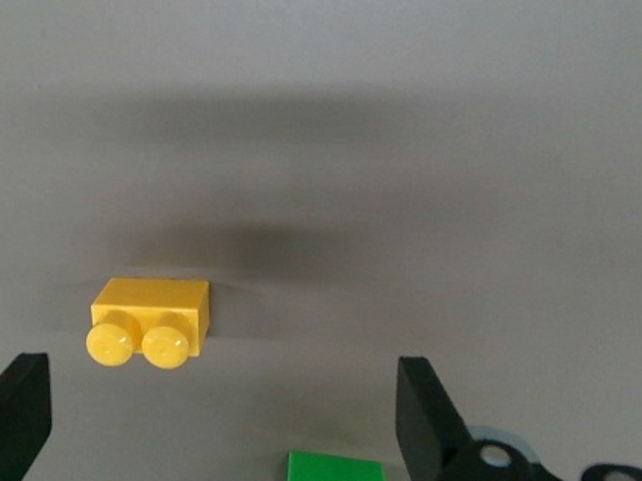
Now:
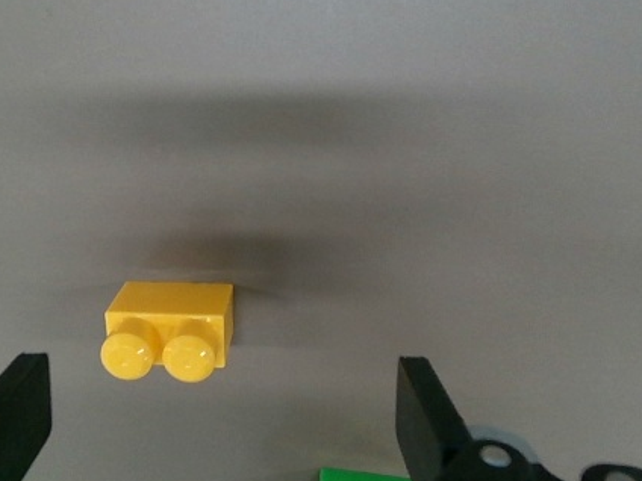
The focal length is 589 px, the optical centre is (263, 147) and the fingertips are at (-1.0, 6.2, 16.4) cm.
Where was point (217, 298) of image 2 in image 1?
[194, 294]
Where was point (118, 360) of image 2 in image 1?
[102, 348]
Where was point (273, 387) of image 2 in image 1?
[245, 375]
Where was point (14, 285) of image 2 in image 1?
[8, 280]
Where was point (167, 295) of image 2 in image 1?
[148, 290]
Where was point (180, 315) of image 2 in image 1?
[160, 308]
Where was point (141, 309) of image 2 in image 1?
[124, 302]
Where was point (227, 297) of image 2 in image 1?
[203, 292]
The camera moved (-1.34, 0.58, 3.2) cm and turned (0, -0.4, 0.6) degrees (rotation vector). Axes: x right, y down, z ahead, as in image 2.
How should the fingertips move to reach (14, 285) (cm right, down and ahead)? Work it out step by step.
Same point in image 1: (8, 280)
Lens distortion: small
With the camera's turn undone = (8, 280) rotated by (0, 0.4, -0.6) degrees = (14, 282)
Disparity in y = 282 - 285 = -3 px, too small to triangulate
Estimated depth ≈ 34.0 cm
Right of the camera = (x - centre x) * depth / focal length = (14 - 263) * 34.0 / 589 = -14.4 cm
Down from the camera = (y - centre y) * depth / focal length = (285 - 147) * 34.0 / 589 = 8.0 cm
Offset = (right, down, depth) - fingertips = (-14.4, 8.0, 34.0) - (-1.0, 6.2, 16.4) = (-13.4, 1.8, 17.6) cm
If I closed now, would that point be between the fingertips? no
